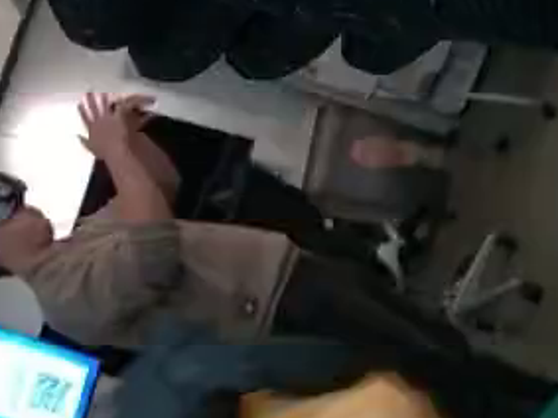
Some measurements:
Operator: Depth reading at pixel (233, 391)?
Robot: The camera is 0.24 metres from pixel (233, 391).
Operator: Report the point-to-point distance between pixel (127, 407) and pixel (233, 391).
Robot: 0.04 metres or so.
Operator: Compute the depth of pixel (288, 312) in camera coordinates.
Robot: Estimated at 1.47 metres.
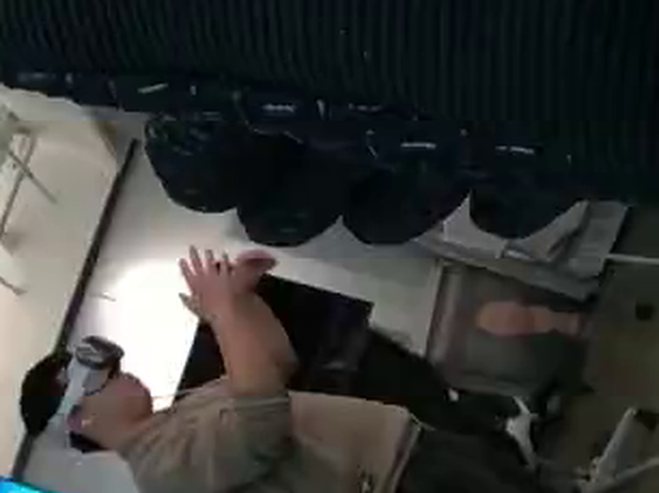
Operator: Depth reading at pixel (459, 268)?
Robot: The camera is 4.31 metres from pixel (459, 268).
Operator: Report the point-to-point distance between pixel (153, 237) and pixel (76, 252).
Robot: 0.39 metres or so.
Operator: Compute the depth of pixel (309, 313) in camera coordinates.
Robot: Estimated at 4.18 metres.
